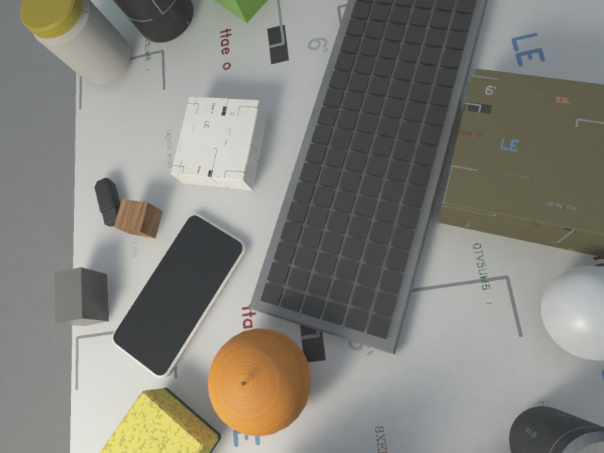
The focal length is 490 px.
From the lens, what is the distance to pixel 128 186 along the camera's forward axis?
0.50 meters

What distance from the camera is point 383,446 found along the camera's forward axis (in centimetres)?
38.7

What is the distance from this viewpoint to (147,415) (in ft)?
1.29

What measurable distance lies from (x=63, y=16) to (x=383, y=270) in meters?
0.37

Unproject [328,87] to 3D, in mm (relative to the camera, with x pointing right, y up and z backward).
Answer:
(25, 132, -462)

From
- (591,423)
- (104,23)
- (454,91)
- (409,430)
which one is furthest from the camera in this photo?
(104,23)

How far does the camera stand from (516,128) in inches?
14.46

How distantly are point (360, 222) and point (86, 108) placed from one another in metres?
0.33

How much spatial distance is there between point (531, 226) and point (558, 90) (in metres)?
0.10

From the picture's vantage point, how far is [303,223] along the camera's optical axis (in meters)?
0.43

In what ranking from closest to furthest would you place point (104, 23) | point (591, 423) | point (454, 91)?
point (591, 423) < point (454, 91) < point (104, 23)

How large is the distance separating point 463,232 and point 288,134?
0.615 feet

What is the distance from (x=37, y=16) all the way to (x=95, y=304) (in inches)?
10.67

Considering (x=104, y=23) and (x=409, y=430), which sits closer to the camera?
(x=409, y=430)

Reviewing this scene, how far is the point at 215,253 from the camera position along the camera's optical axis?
451 mm

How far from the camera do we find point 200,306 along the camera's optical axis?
1.446 ft

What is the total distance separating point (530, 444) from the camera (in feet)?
1.00

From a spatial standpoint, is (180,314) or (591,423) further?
(180,314)

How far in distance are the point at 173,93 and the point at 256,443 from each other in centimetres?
35.4

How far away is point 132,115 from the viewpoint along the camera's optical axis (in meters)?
0.52

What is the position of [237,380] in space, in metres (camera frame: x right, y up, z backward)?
(-0.046, -0.111, -0.351)

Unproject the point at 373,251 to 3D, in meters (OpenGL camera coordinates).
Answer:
(0.060, -0.021, -0.410)
